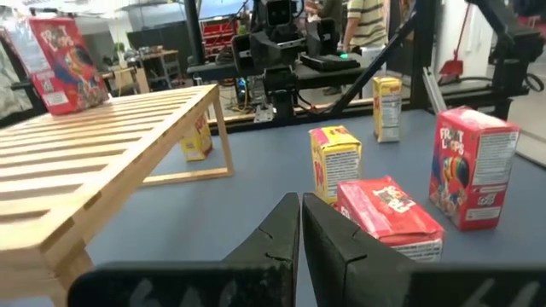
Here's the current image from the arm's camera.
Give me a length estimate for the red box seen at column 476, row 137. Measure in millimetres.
130 mm.

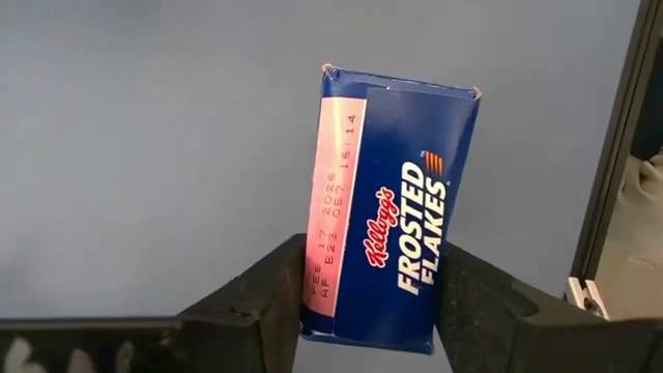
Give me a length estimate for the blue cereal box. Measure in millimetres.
69 mm.

